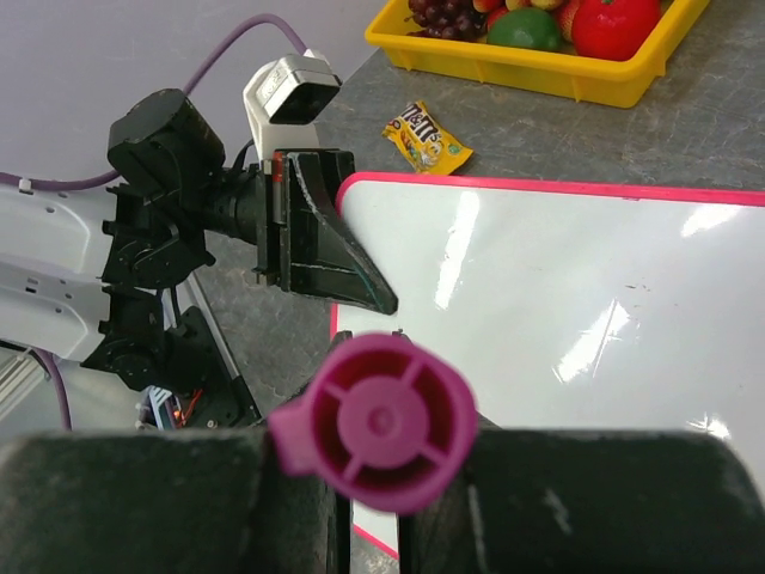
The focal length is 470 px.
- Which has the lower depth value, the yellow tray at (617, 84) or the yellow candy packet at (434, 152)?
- the yellow tray
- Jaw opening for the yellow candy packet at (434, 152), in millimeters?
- approximately 52mm
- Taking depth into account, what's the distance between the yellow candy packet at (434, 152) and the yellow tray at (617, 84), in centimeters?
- approximately 18.7cm
